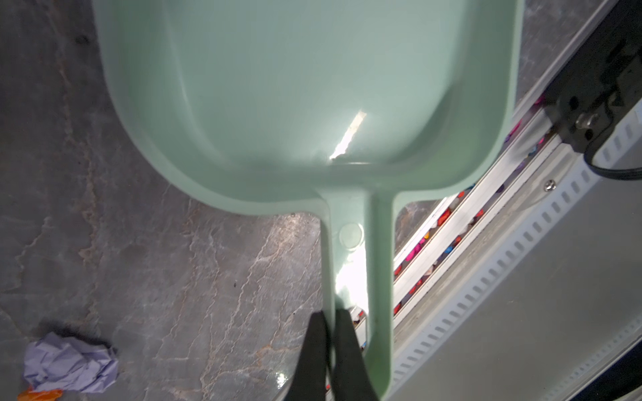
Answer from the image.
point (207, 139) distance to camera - 92 mm
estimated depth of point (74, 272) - 126 mm
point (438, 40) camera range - 104 mm
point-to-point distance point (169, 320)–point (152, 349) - 29 mm
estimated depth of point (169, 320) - 154 mm
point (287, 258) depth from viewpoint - 157 mm
